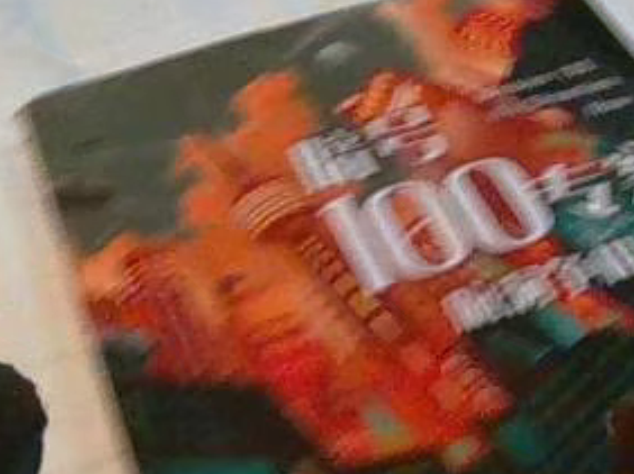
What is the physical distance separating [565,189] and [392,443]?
0.073 meters

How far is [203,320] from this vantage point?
17.2cm

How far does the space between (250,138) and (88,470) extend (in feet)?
0.278

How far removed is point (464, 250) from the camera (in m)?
0.185

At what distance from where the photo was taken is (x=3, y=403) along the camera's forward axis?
0.290 ft

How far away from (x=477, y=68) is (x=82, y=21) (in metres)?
0.107

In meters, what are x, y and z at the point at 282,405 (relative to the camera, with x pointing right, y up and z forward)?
(-0.006, -0.031, 0.161)

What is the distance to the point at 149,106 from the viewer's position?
21.0 centimetres

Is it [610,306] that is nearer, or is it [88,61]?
[610,306]

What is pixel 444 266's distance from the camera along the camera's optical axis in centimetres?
18.3

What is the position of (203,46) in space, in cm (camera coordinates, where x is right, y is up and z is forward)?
(-3.0, 5.0, 24.1)

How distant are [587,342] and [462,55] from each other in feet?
0.269

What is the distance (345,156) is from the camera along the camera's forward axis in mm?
201

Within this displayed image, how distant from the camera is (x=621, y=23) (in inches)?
9.98

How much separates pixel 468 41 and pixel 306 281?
8.2 cm

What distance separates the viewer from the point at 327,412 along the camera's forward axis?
16.0cm

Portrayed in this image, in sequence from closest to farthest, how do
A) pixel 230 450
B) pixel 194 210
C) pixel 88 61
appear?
pixel 230 450
pixel 194 210
pixel 88 61

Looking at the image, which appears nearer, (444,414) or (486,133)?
(444,414)

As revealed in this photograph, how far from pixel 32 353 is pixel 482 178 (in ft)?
0.331

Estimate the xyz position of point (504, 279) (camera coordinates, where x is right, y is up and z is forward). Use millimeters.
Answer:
(37, -9, 181)

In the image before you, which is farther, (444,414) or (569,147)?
(569,147)

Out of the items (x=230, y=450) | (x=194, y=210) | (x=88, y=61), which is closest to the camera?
(x=230, y=450)

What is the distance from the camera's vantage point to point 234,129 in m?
0.205
